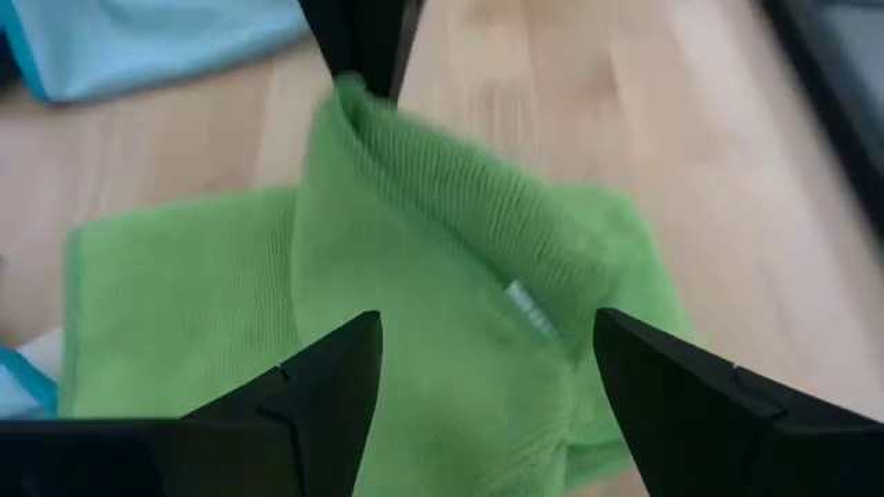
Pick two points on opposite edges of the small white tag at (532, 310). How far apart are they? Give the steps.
True size ≈ 2.0 cm
Opposite edges: (511, 285), (553, 336)
Size in the image = √((553 − 511)² + (336 − 285)²) = 66 px
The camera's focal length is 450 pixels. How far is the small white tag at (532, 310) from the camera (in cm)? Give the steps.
Distance from the camera = focal length × true size ÷ size in the image = 450 × 2.0 ÷ 66 = 13.6 cm
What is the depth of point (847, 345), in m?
0.19
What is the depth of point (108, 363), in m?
0.15
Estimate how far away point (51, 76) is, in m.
0.20
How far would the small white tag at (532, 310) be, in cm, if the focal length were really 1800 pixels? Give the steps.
Distance from the camera = focal length × true size ÷ size in the image = 1800 × 2.0 ÷ 66 = 54.5 cm
